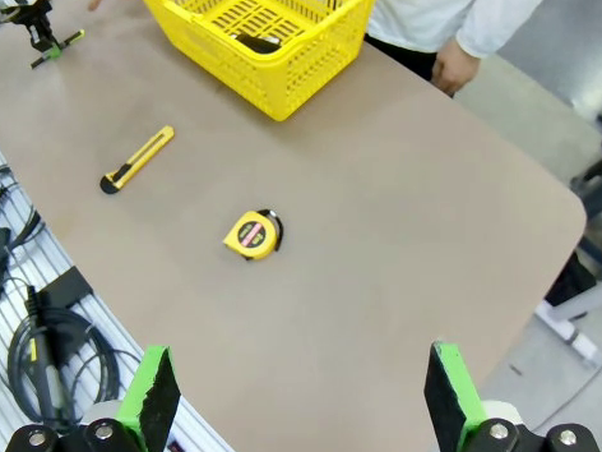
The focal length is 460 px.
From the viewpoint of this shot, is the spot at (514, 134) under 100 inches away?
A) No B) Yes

B) Yes

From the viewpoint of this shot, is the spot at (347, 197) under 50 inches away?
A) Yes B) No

A) Yes

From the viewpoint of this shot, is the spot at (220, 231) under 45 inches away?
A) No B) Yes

B) Yes

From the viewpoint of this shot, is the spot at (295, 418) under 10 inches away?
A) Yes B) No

B) No

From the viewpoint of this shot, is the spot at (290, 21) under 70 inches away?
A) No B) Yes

B) Yes

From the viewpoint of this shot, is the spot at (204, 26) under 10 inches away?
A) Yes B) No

B) No

